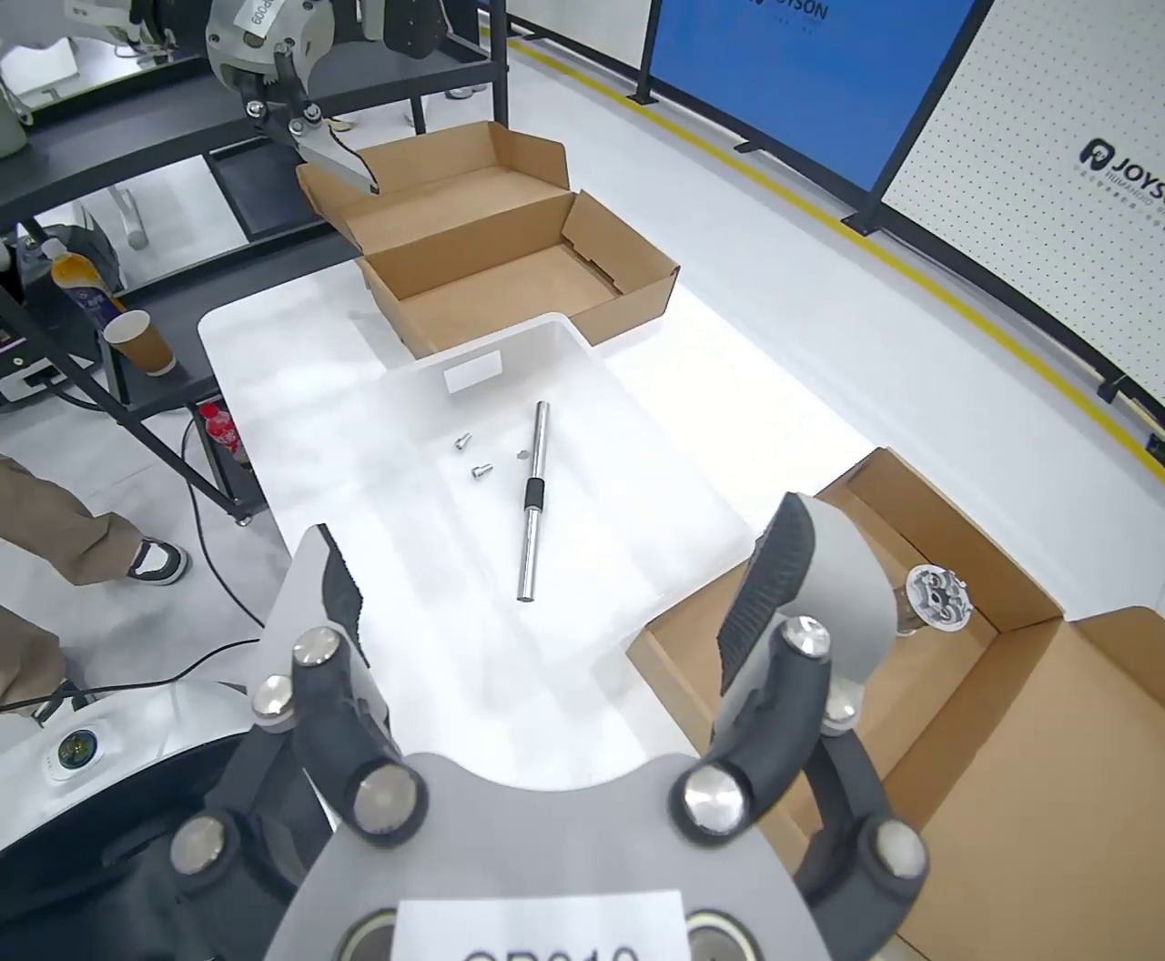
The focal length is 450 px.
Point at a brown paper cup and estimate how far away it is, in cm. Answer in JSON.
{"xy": [141, 340], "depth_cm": 67.9}
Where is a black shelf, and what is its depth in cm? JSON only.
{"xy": [174, 387], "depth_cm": 72.1}
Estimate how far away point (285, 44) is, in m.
0.226
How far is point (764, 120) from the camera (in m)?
1.612
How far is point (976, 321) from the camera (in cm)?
141.1
